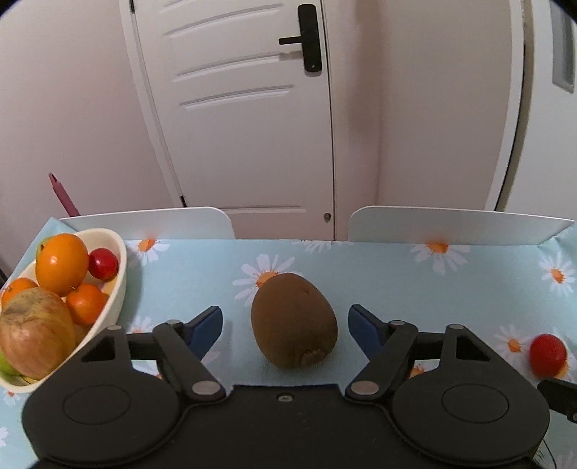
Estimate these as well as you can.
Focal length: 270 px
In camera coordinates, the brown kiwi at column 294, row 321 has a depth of 14 cm.
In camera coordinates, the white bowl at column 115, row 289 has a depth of 17 cm.
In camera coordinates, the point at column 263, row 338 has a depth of 15 cm.
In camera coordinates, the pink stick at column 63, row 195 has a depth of 37 cm.
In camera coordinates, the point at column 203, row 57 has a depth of 82 cm.
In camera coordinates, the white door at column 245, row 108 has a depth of 96 cm.
